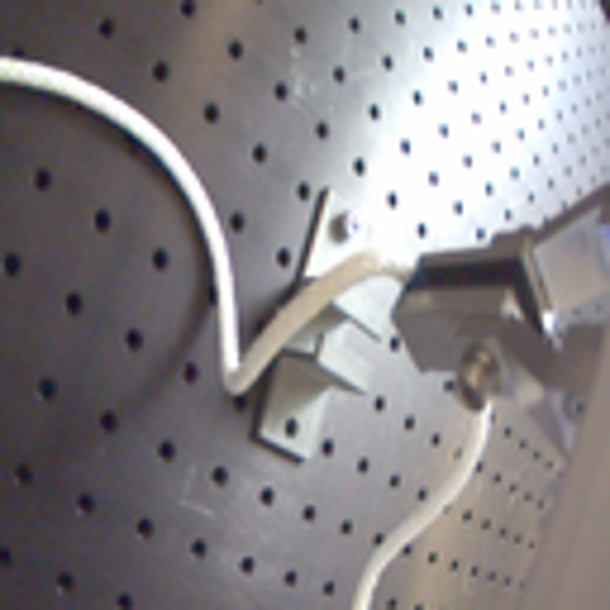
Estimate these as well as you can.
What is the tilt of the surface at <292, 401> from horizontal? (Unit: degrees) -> 0 degrees
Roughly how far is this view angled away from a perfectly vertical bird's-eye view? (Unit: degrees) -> 35 degrees
